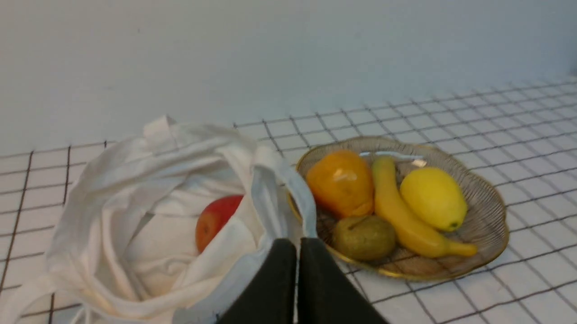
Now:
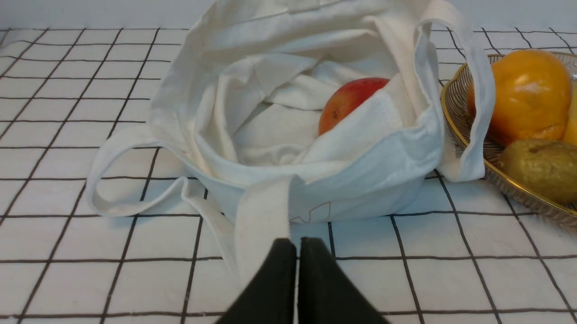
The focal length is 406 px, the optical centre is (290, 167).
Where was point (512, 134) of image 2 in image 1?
[340, 213]
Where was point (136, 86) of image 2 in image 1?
[21, 220]
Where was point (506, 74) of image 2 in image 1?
[325, 172]
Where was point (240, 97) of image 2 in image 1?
[124, 221]
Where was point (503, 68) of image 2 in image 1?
[323, 168]
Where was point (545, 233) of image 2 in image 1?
[372, 283]
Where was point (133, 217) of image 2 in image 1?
out of view
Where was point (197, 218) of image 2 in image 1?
out of view
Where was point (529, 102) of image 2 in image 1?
[344, 189]
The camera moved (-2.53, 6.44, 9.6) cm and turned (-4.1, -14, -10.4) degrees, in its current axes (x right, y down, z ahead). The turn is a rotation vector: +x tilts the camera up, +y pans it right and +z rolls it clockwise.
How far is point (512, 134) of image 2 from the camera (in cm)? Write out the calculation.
Same point in image 1: (340, 213)
Lens distortion: small
With the camera's turn undone = (340, 213) rotated by (4.1, 14, 10.4) degrees = (438, 204)
Disparity in x = 438 − 512 = -74 px
Pixels from centre = 438 − 290 = 148 px
Depth = (focal length × move right − pixels from centre × move ahead) ÷ disparity = (406 × (-2.53) − 148 × 9.6) ÷ (-74) = (-1027.18 − 1420.8) ÷ (-74) = -2447.98 ÷ (-74) = 33.1 cm
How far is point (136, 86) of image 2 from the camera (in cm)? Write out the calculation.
Same point in image 1: (21, 220)
Lens distortion: small
With the camera's turn undone = (21, 220) rotated by (4.1, 14, 10.4) degrees = (144, 151)
Disparity in y = 151 − 86 = 65 px
Pixels from centre = 151 − 167 = -16 px
Depth = (focal length × move down − pixels from centre × move ahead) ÷ disparity = (406 × 6.44 − (-16) × 9.6) ÷ 65 = (2614.64 − (-153.6)) ÷ 65 = 2768.24 ÷ 65 = 42.6 cm
